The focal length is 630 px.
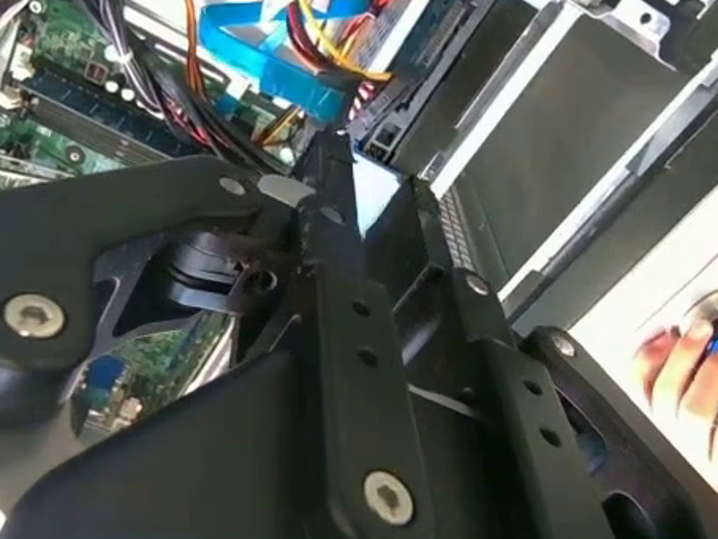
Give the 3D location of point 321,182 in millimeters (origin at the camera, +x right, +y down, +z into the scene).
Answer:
(-8, -18, 128)

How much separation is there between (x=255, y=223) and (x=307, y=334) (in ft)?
0.10

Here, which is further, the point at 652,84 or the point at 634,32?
the point at 652,84

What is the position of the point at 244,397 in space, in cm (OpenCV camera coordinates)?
(-1.4, 1.5, 7.7)

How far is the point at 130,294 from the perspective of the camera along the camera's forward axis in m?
0.10

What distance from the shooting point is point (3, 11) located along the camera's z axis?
0.30 meters

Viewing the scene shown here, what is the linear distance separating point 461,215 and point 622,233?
0.12 m

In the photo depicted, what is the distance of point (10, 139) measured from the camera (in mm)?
343

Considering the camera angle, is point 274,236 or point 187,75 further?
point 187,75

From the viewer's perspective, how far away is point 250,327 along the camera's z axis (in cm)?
11.4

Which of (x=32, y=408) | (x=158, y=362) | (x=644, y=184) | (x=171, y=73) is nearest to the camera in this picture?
(x=32, y=408)

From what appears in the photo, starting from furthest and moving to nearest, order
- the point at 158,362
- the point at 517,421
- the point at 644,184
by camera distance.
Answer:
the point at 158,362 → the point at 644,184 → the point at 517,421

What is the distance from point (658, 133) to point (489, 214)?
121 millimetres

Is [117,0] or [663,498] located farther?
[117,0]

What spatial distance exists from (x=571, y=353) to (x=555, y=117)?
0.19 meters

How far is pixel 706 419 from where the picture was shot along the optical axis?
1.373 feet

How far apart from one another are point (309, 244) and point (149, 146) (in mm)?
250

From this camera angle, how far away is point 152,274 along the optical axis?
0.337 feet

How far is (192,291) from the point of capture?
0.352 feet

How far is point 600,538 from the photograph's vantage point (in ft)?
0.24

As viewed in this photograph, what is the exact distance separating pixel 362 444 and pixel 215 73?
0.26 metres

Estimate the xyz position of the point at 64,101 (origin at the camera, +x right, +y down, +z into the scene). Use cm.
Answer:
(-14.9, -8.5, 30.4)

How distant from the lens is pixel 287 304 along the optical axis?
0.328 ft
